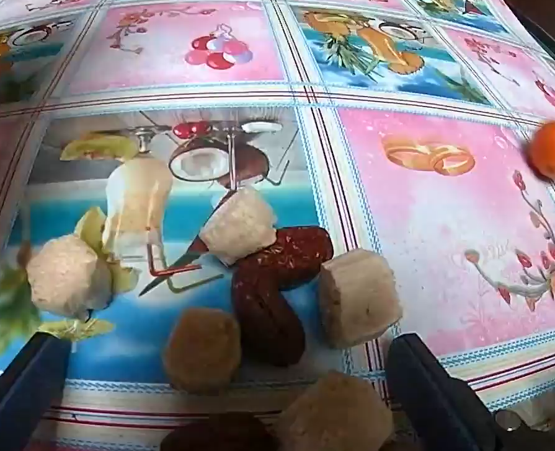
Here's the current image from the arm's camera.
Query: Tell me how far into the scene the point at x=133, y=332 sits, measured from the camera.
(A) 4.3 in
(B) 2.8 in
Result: A
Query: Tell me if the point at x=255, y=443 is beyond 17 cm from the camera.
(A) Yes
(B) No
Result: B
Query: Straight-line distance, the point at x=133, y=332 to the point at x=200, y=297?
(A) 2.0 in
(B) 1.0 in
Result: B
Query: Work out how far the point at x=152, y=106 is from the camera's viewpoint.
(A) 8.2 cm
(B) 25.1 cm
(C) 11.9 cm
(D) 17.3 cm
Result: D
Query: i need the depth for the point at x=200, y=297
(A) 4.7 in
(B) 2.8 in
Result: A
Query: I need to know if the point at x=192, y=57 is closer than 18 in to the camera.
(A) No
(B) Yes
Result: B
